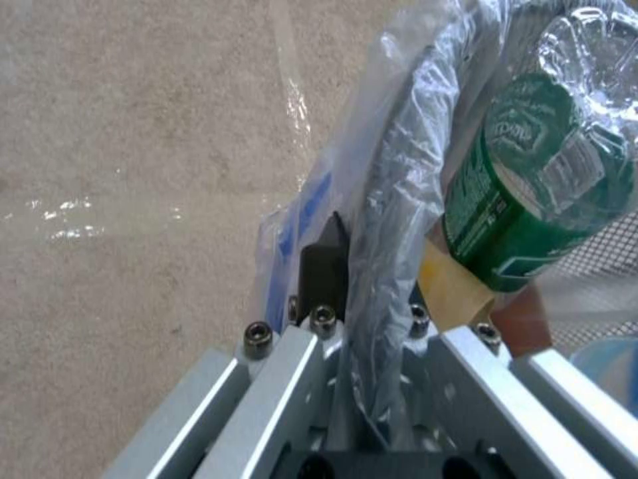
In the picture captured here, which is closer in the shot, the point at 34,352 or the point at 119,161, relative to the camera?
the point at 34,352

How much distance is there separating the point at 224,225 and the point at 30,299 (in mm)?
238

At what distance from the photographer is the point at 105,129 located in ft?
1.512

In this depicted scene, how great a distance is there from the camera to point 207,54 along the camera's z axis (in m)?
0.570

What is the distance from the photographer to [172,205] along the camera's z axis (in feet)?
1.550

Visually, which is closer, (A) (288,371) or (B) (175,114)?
(A) (288,371)

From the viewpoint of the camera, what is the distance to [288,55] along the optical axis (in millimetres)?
650

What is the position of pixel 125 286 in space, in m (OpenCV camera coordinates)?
(-0.253, 0.047, 0.419)

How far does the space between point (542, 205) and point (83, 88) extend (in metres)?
0.566

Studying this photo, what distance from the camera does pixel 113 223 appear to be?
1.418 feet

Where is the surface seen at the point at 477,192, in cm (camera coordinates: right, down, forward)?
(6.9, -1.5, 14.3)

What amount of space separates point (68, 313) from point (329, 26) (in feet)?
2.066

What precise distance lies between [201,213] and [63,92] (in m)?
0.223

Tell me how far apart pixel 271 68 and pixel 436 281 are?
560 mm

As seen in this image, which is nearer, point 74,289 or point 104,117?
point 74,289

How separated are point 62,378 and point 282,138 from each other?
408 millimetres

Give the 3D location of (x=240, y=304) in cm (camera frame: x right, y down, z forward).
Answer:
(-11.8, 7.3, 47.8)

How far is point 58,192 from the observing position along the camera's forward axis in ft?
1.359

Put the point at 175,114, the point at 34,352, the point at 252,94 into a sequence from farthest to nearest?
the point at 252,94 > the point at 175,114 > the point at 34,352

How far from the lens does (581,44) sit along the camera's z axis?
0.409ft

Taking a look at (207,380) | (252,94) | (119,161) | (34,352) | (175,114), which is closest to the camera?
(207,380)

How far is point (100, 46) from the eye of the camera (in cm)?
49.1

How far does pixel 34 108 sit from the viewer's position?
42.9cm
